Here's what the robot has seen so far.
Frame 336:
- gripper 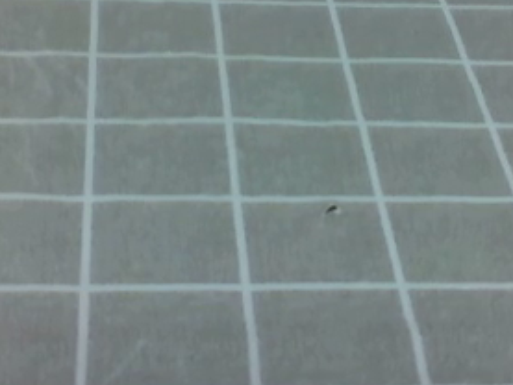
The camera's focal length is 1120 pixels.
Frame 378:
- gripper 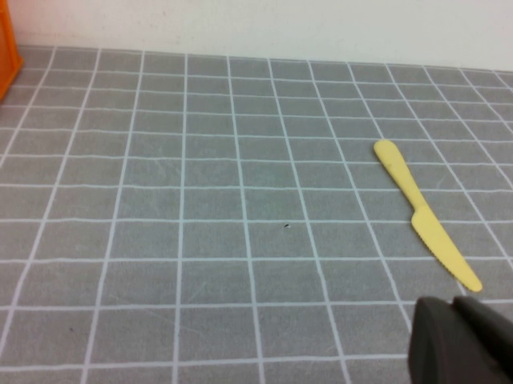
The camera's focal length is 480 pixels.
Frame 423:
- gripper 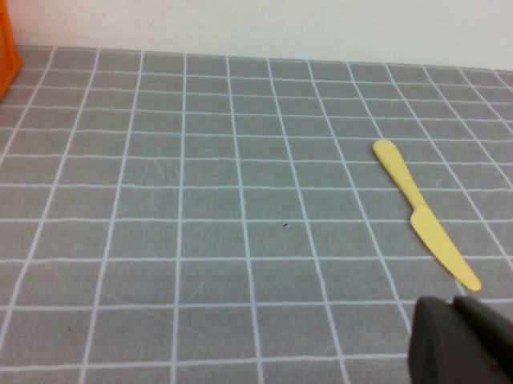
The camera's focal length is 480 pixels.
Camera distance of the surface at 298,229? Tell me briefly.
Somewhere near 15.6 inches.

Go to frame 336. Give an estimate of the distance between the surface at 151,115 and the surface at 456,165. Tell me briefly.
roughly 4.6 inches

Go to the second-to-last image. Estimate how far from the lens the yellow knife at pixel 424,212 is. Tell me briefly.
Close to 16.7 inches.

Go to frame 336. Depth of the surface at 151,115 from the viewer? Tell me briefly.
Looks like 16.6 inches.

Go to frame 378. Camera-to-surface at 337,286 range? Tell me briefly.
Depth: 14.1 inches.

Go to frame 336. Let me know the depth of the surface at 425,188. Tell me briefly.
16.2 inches from the camera.

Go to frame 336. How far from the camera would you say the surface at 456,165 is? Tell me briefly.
Roughly 16.7 inches.

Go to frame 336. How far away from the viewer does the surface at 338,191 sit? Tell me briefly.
I'd say 15.9 inches.

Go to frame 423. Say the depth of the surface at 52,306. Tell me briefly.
Estimated at 12.4 inches.

